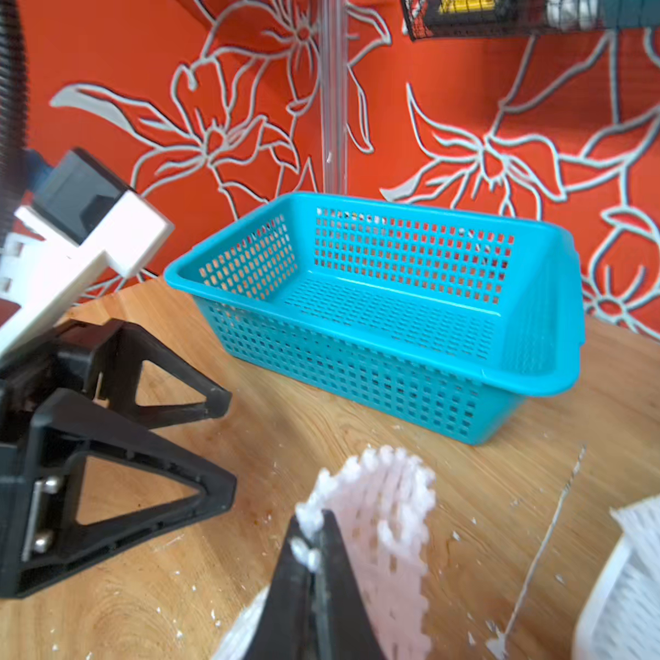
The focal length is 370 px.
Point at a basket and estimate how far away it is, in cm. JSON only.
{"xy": [411, 308], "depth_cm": 47.9}
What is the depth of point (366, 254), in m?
0.51
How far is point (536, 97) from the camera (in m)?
0.45
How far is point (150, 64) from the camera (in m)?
0.51
